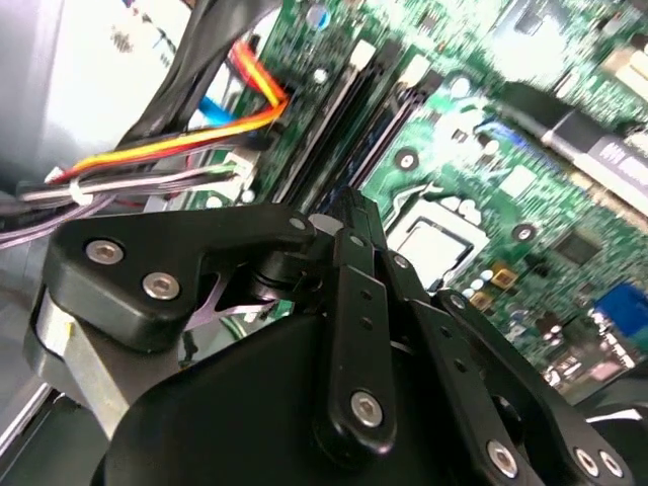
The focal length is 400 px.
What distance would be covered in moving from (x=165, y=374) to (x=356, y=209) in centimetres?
10.2

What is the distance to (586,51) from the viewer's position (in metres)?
0.16

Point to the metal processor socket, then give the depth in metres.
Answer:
(446, 228), 0.203 metres

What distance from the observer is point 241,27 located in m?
0.10

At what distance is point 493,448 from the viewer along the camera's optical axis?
0.07 meters

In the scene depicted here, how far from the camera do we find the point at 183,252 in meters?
0.09

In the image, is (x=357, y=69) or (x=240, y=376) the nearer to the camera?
(x=240, y=376)

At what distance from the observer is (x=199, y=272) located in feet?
0.27

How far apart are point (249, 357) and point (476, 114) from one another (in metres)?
0.15

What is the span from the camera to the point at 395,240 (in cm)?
20.7

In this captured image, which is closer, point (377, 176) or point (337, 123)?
point (337, 123)

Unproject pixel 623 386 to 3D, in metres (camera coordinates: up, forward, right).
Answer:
(-0.068, 0.185, 0.140)

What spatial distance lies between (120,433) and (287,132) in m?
0.15

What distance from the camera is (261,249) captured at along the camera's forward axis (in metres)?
0.11

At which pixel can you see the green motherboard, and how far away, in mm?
(486,132), 180 mm

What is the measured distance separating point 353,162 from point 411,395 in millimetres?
125

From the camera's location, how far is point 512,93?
0.14 metres

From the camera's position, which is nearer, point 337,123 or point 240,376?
point 240,376

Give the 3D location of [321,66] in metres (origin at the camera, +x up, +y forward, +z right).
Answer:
(0.073, 0.167, -0.001)
